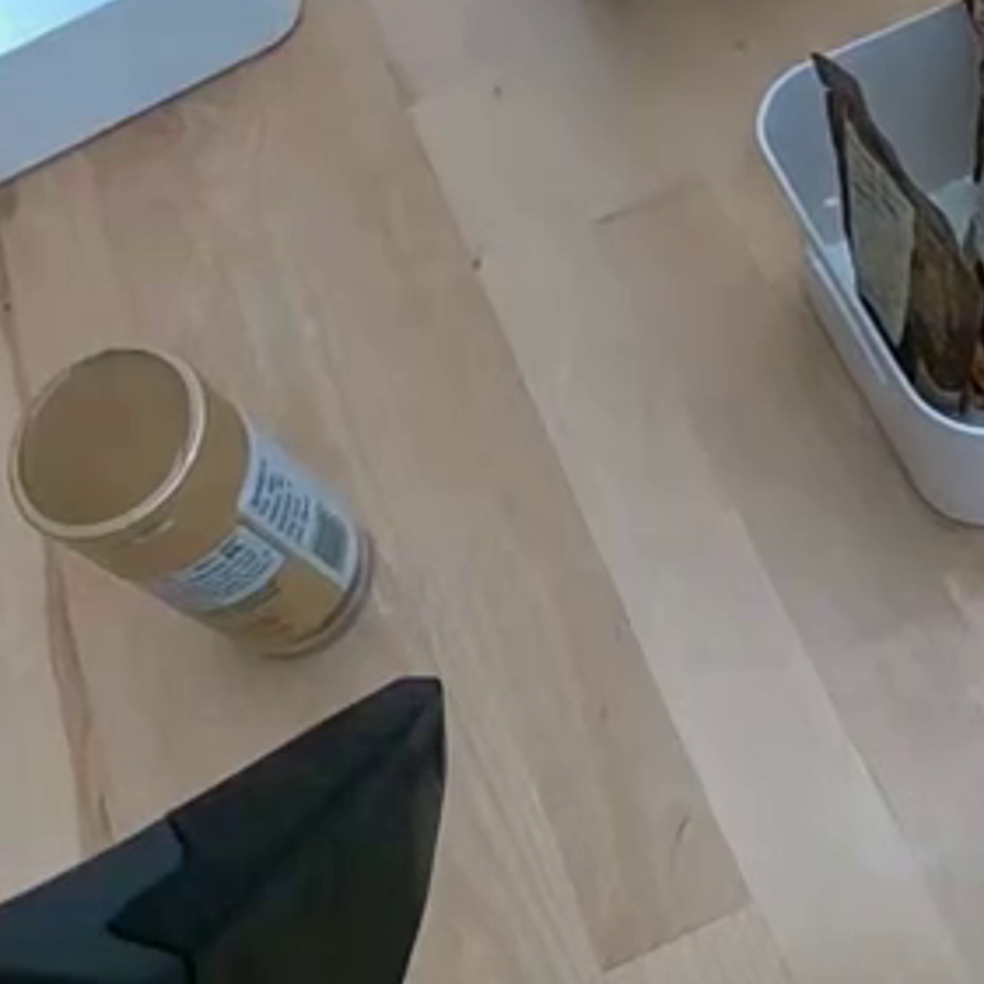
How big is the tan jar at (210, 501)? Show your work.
Real span ≈ 11.5 cm
Endpoints: (32, 402), (365, 588)
Apparent span = √((365 − 32)² + (588 − 402)²) = 381 px
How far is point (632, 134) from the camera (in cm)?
44.5
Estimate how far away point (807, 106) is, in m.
0.340
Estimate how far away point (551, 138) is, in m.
0.452
